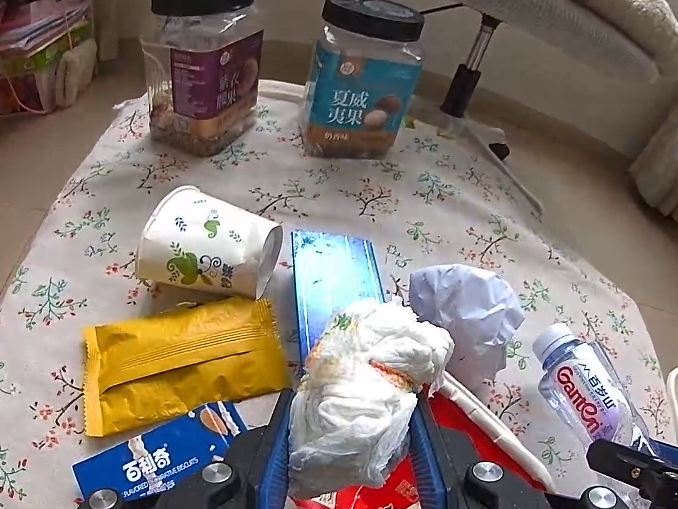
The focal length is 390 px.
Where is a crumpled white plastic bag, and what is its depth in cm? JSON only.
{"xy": [367, 386], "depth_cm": 10.7}
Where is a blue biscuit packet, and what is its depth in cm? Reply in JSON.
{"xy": [153, 455], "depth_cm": 17.5}
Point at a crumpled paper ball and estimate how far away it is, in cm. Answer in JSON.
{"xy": [470, 317], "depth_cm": 22.7}
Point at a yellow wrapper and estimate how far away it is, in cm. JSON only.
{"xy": [185, 361], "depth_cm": 20.9}
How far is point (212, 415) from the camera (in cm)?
19.7
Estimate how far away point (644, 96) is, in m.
1.021
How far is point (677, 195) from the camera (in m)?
1.055
